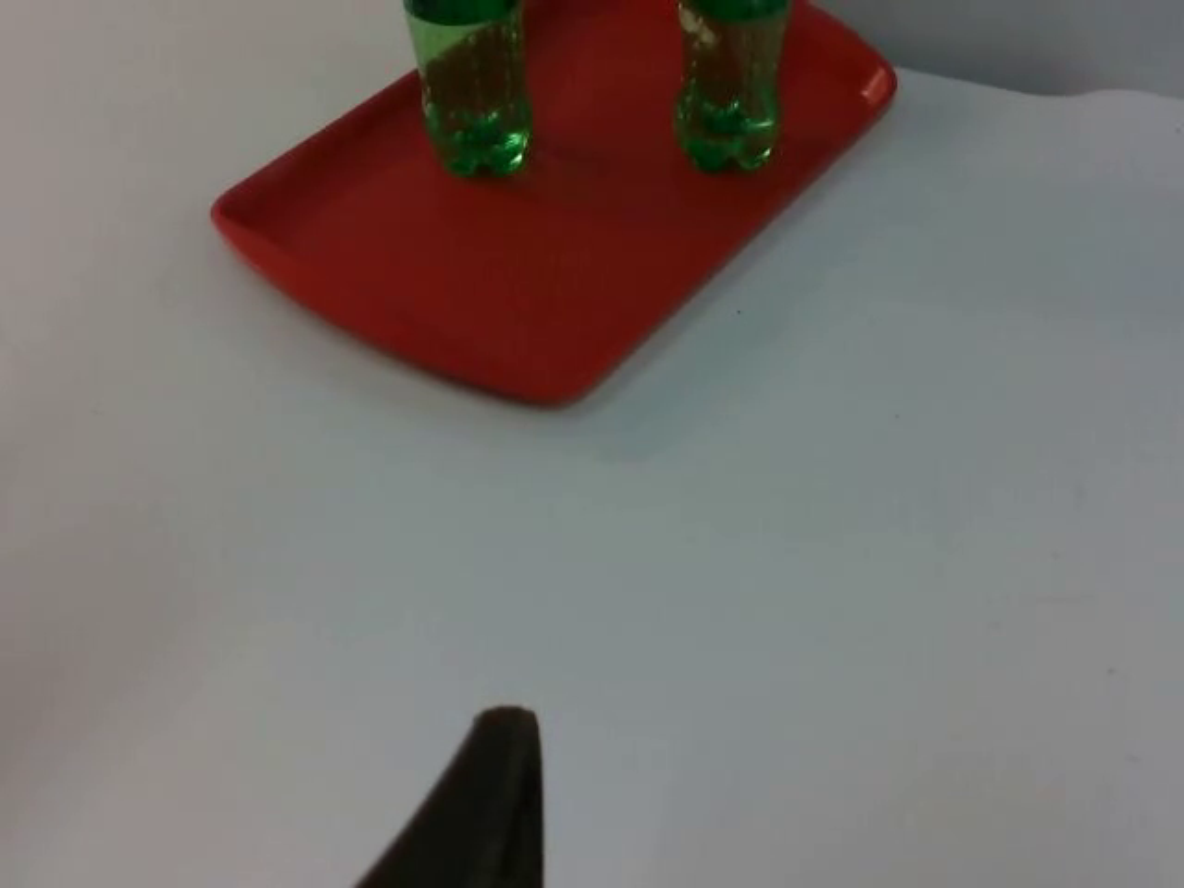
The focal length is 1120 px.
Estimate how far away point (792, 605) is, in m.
0.460
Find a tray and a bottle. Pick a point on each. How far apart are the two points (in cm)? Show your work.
Tray: pixel (520, 285), depth ≈ 59.5 cm
Bottle: pixel (470, 56), depth ≈ 59.8 cm
Offset across the image ≈ 12.3 cm
Depth offset = 59.8 − 59.5 = 0.3 cm
Total distance = √(offset across the image² + depth offset²) = √(12.3² + 0.3²) = 12.3 cm
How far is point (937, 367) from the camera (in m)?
0.546
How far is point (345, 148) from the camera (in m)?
0.675
